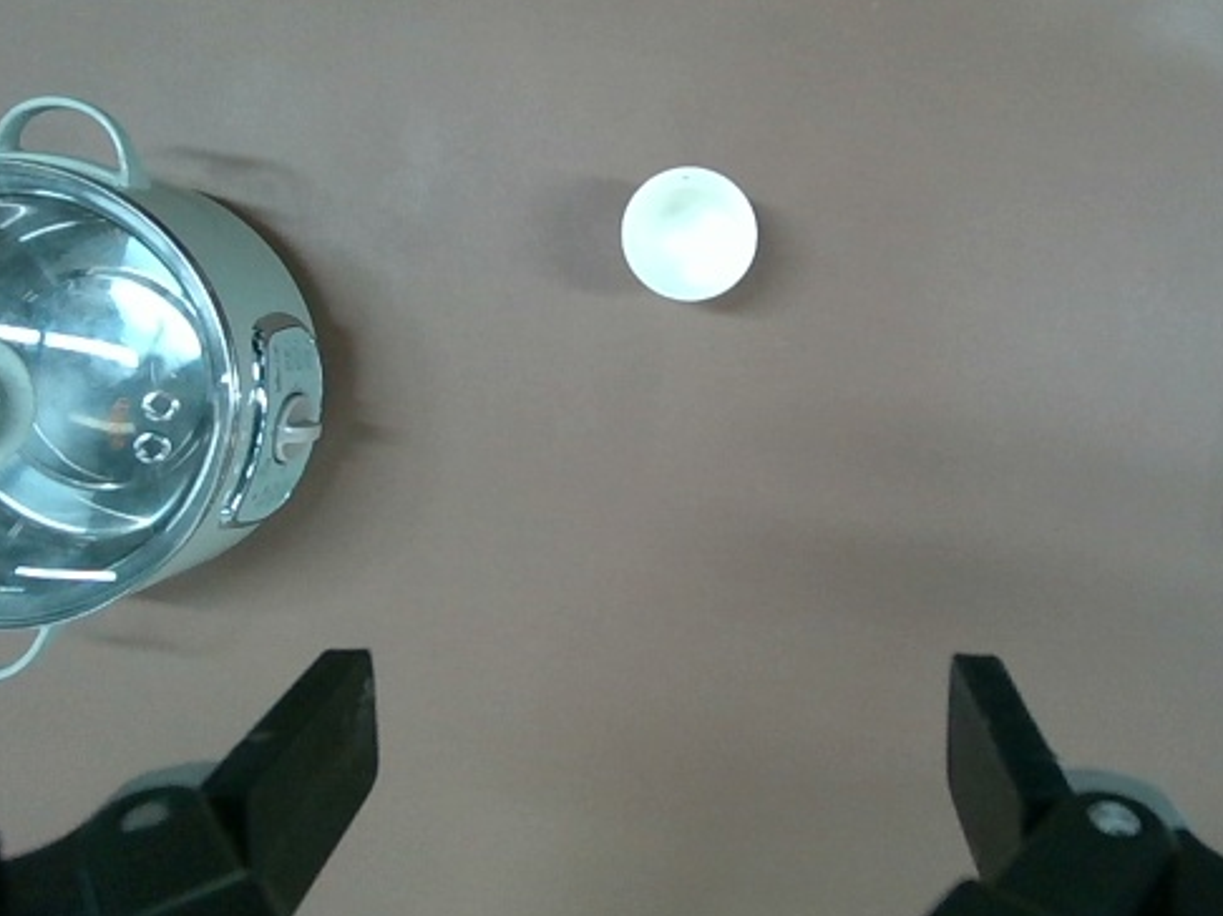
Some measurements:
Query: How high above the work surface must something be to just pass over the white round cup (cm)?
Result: 8.2
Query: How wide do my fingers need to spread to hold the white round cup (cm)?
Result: 7.7
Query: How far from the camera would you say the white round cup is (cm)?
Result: 57.2
